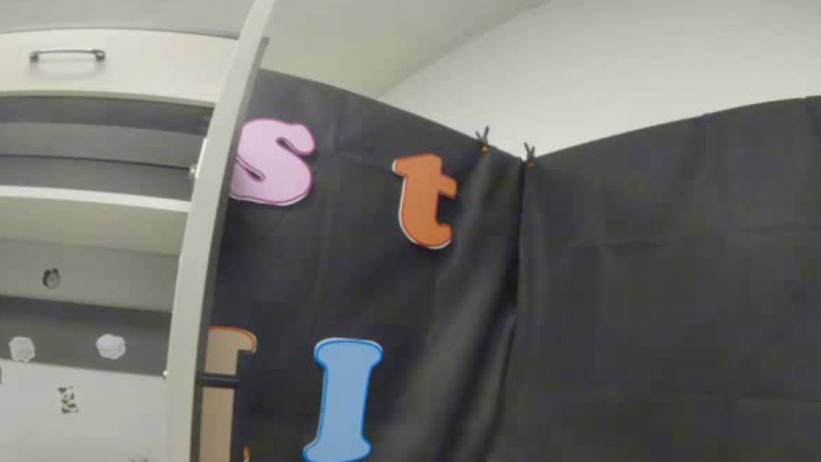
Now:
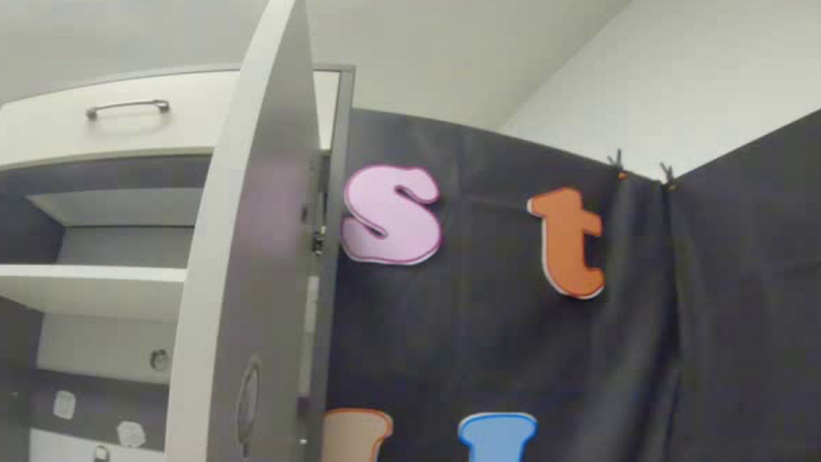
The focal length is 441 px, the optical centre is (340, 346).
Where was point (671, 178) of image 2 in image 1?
[532, 157]
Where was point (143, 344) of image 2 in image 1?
[36, 264]
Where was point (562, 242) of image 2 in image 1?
[418, 199]
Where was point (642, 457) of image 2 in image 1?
[479, 390]
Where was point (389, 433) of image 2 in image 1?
[251, 349]
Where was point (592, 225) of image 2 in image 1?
[448, 188]
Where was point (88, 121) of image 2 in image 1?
[29, 62]
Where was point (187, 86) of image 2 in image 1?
[124, 40]
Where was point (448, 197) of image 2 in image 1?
[323, 151]
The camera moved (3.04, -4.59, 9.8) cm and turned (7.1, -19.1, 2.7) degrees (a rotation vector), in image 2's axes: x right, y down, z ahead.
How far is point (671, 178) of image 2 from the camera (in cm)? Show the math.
Match in image 1: (532, 157)
Lens distortion: too large to triangulate
Depth by eye ≈ 82.8 cm
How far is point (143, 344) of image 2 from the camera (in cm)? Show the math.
Match in image 1: (36, 264)
Lens distortion: too large to triangulate
Depth by eye ≈ 65.2 cm
